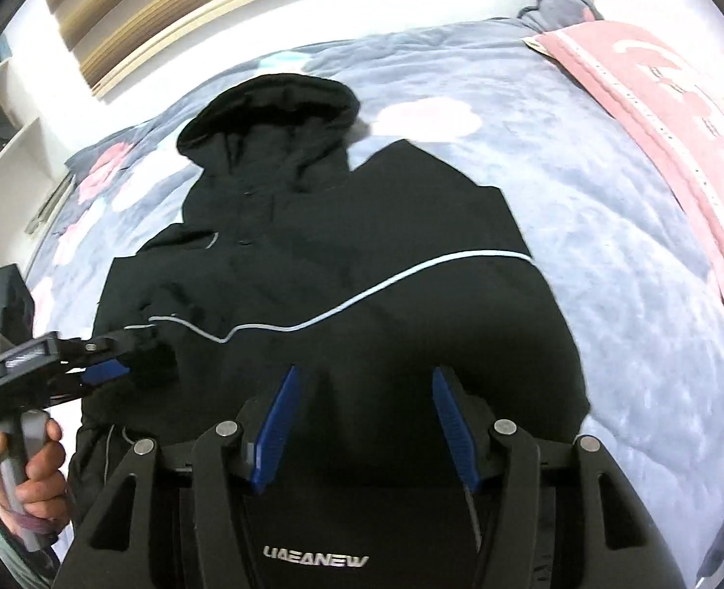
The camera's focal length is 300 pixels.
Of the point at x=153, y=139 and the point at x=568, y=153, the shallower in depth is the point at x=568, y=153.
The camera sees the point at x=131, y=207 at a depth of 16.7 inches.
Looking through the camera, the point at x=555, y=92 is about 13.9 inches away.
